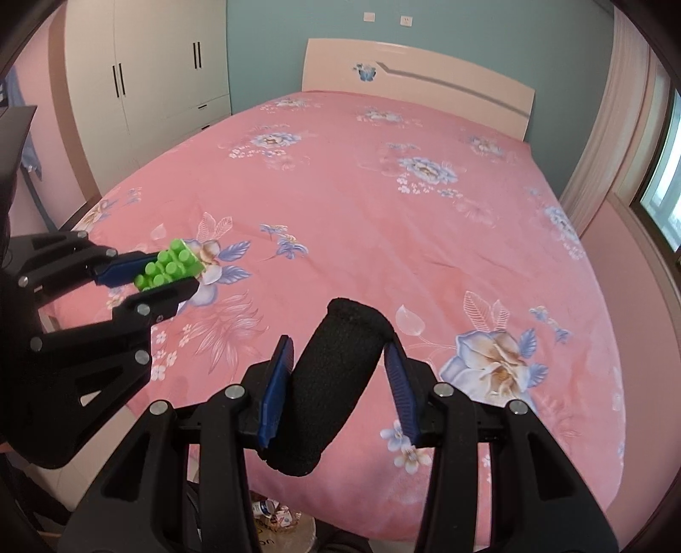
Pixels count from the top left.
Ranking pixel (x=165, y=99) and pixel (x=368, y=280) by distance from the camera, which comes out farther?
pixel (x=165, y=99)
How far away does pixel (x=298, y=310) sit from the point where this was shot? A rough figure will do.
about 44 cm
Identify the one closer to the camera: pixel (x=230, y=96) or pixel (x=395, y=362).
pixel (x=395, y=362)
